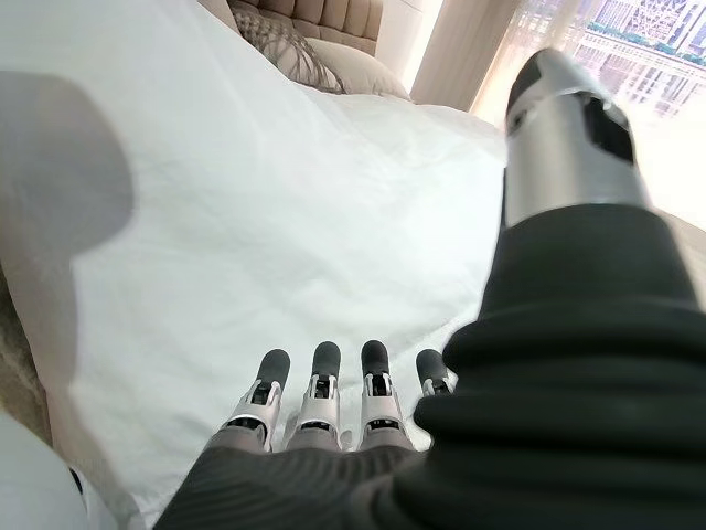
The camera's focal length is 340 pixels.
point x=365, y=317 depth estimate: 32 centimeters
point x=648, y=82 depth estimate: 212 centimeters
point x=645, y=63 depth estimate: 208 centimeters
point x=592, y=46 depth estimate: 221 centimeters
point x=409, y=24 depth estimate: 244 centimeters
